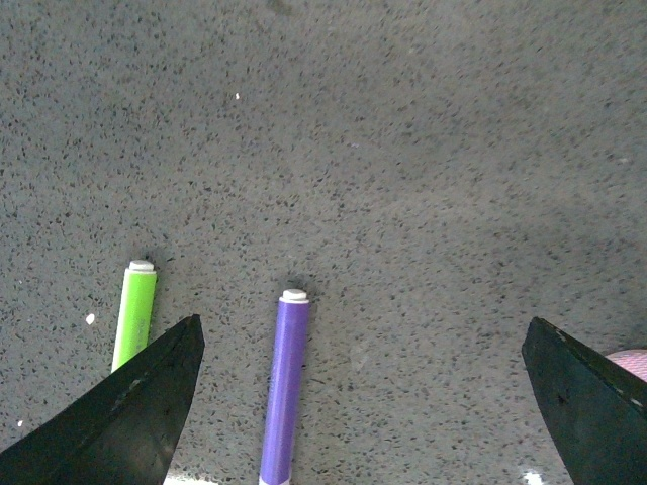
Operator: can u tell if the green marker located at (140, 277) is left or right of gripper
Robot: Left.
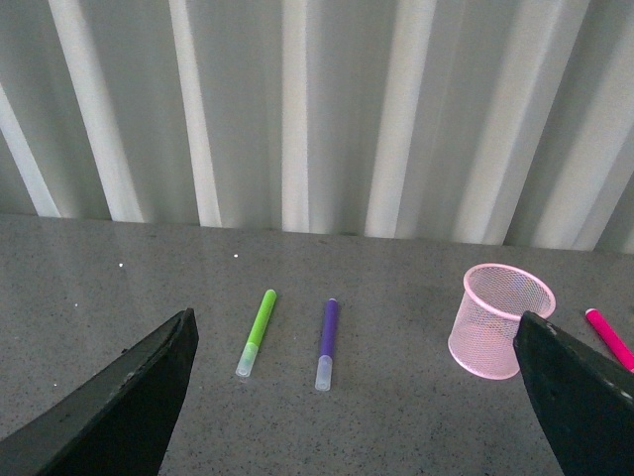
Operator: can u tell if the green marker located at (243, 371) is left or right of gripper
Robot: Left.
